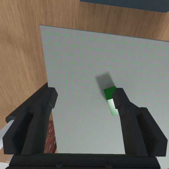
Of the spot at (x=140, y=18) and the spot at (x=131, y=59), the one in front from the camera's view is the spot at (x=131, y=59).
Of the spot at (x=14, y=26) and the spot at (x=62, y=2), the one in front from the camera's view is the spot at (x=62, y=2).
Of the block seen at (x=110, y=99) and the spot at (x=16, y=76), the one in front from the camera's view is the block seen at (x=110, y=99).
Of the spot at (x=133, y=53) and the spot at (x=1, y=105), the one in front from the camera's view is the spot at (x=133, y=53).
